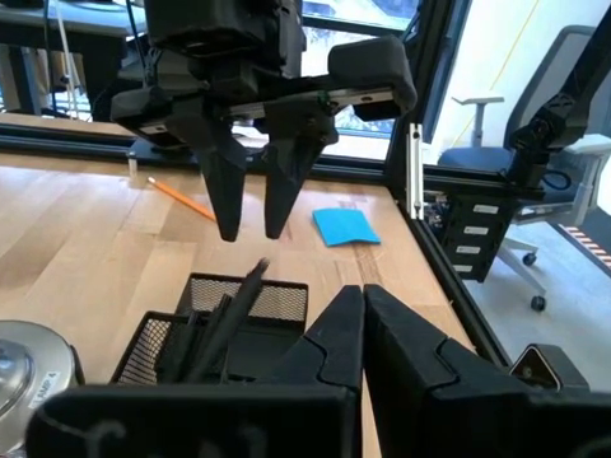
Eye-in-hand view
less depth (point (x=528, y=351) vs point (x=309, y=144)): point (x=309, y=144)
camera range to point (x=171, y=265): 44.6 centimetres
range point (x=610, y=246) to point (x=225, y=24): 294.6 centimetres
